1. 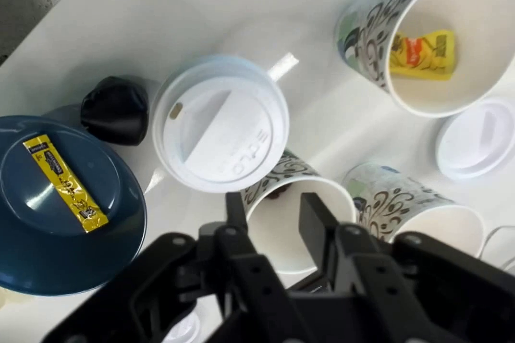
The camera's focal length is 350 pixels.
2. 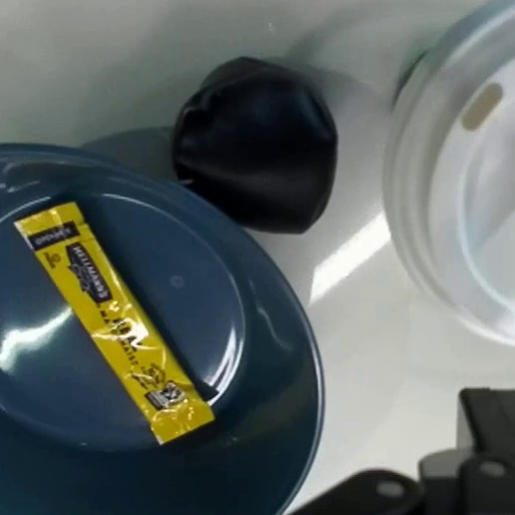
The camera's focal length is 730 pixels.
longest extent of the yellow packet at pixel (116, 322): 106 millimeters
